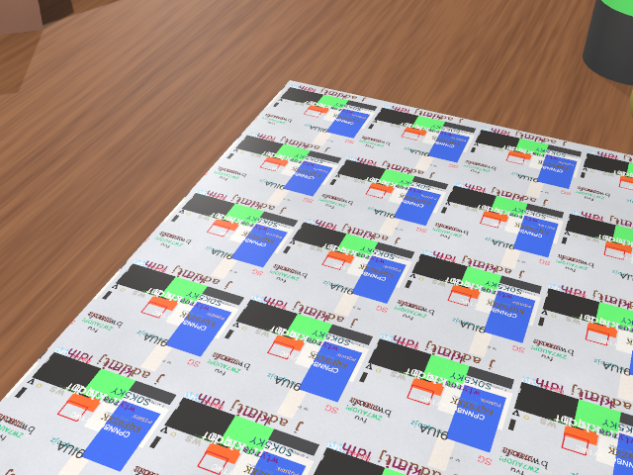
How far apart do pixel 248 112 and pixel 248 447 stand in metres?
0.218

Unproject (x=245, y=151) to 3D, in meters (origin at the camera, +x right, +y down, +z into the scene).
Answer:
(-0.035, -0.043, 0.419)

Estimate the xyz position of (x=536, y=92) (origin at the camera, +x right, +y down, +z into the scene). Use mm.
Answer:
(124, -82, 472)

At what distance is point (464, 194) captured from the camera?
39.5cm

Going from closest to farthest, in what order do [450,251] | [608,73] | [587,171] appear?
[450,251]
[587,171]
[608,73]

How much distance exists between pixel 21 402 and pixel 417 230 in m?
0.179

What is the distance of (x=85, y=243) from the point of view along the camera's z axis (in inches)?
14.25

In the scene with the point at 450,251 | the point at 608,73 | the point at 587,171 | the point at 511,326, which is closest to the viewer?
the point at 511,326

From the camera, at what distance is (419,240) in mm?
368

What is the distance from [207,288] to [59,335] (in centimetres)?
6.0

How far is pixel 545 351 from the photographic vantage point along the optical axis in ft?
1.043

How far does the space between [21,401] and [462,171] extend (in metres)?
0.228

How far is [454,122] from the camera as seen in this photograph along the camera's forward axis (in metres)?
0.445

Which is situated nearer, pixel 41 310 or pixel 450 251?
pixel 41 310

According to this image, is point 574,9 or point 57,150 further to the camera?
point 574,9

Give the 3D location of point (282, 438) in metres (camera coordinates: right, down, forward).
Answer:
(-0.012, 0.068, 0.284)

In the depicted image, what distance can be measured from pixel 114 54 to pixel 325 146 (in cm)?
15.7

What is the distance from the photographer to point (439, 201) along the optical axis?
39.0cm

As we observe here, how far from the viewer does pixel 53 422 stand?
288 mm

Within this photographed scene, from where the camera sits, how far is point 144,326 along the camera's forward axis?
32.4 cm

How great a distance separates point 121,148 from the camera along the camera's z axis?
420mm

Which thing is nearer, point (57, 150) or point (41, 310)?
point (41, 310)

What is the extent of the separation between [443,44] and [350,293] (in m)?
0.235
